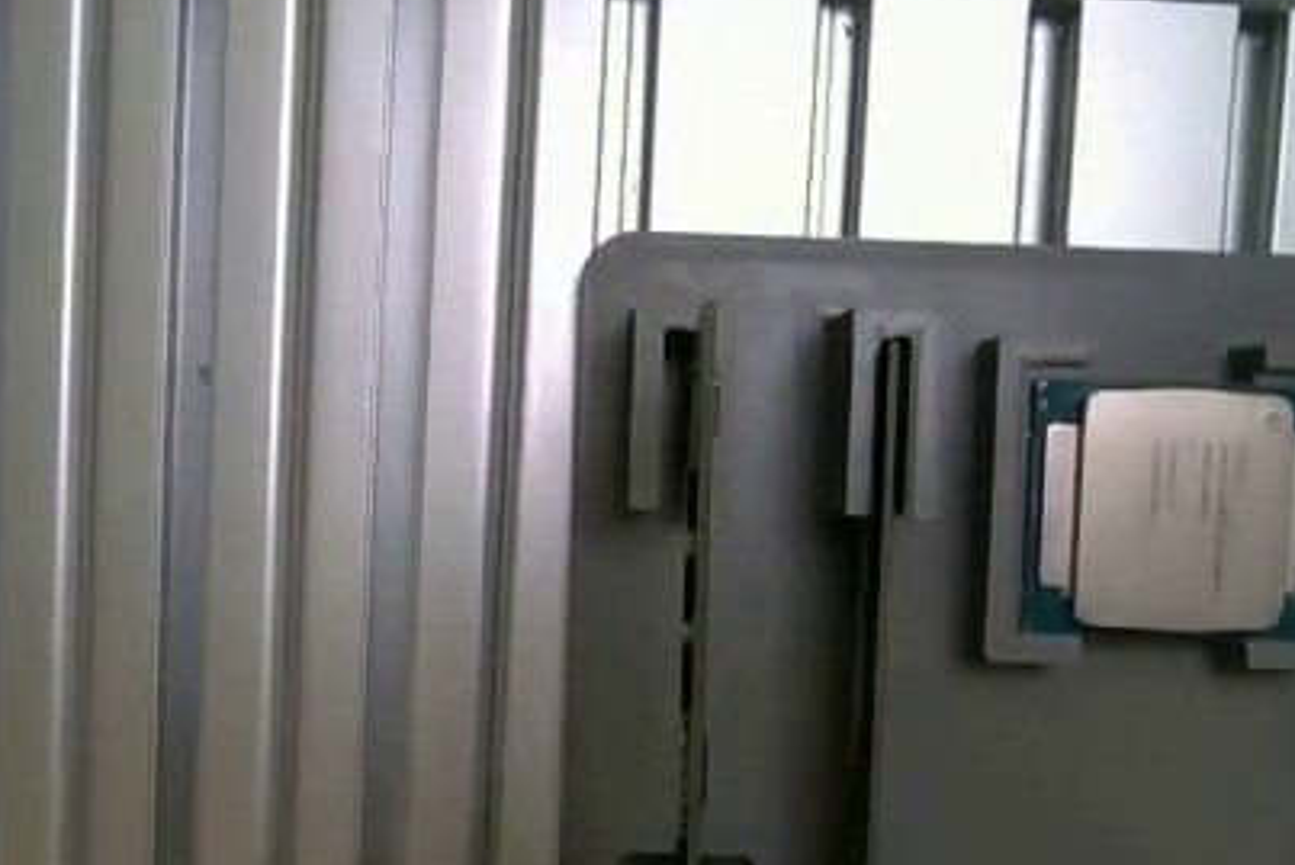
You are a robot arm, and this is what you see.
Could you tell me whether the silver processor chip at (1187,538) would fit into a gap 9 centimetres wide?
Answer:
Yes
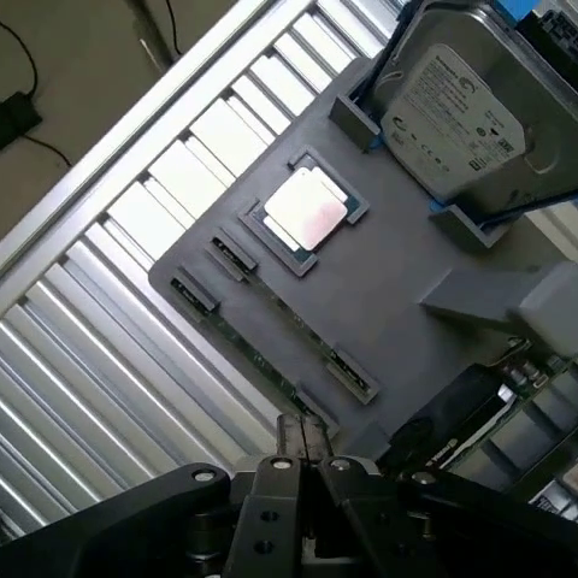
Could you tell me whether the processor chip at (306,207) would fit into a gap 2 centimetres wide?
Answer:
No
